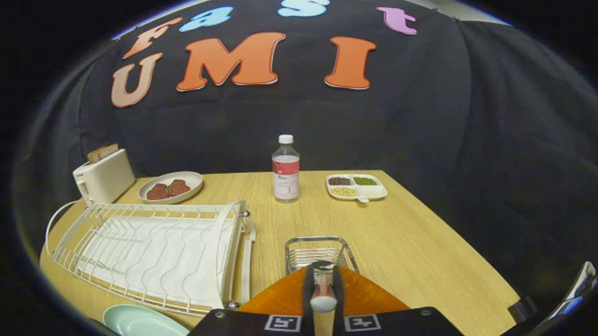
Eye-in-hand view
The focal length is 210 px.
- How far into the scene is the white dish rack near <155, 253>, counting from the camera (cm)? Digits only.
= 28
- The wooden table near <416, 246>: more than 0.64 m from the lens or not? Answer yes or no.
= No.
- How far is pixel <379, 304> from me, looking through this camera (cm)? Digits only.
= 7
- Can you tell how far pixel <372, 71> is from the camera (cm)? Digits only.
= 62
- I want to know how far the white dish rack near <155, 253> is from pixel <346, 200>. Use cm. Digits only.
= 43
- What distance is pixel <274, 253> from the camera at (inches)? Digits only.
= 12
